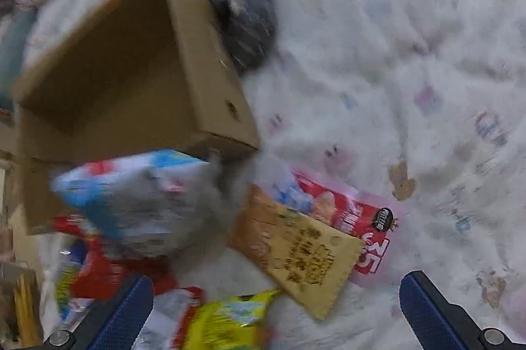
Edge to edge, the tan packet at 308,257 spans 5.2 centimetres.
In this image, the depth of the tan packet at 308,257 is roughly 20.1 centimetres.
Measured in 3D, the distance from the cardboard box at 146,77 to the tan packet at 308,257 is 26.8 centimetres.
